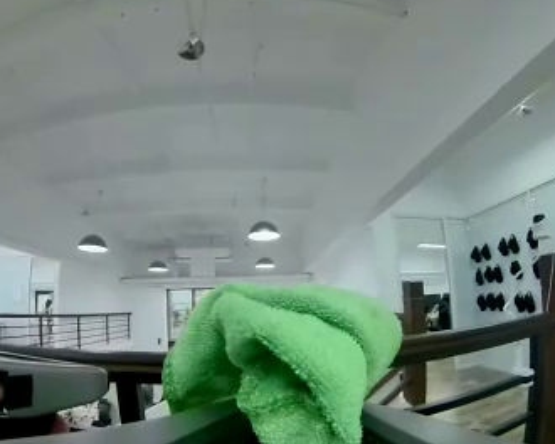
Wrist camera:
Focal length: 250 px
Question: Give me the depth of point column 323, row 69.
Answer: roughly 105.7 inches

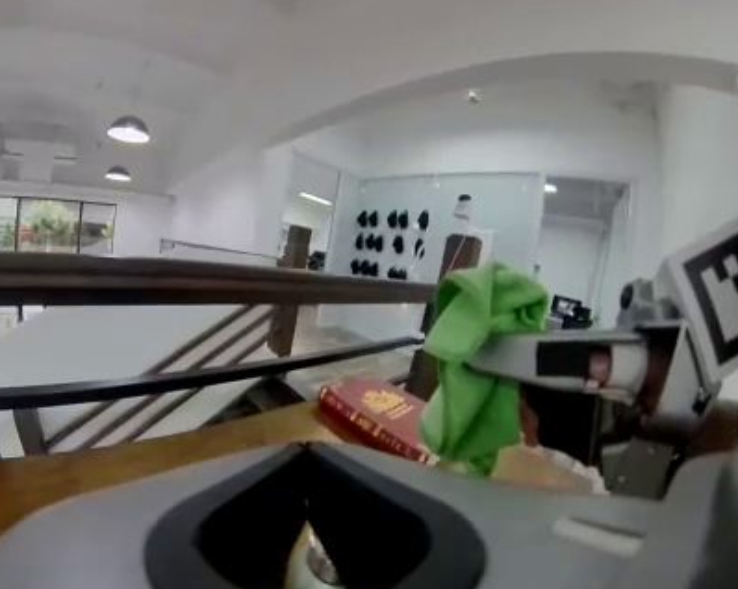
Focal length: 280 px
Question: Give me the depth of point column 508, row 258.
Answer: roughly 118.3 inches

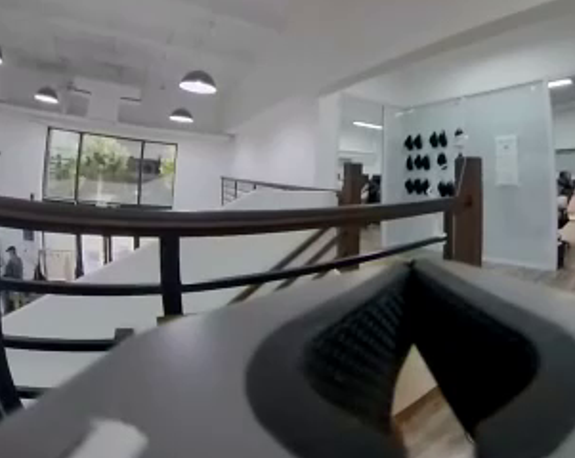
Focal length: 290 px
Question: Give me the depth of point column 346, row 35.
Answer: roughly 96.4 inches

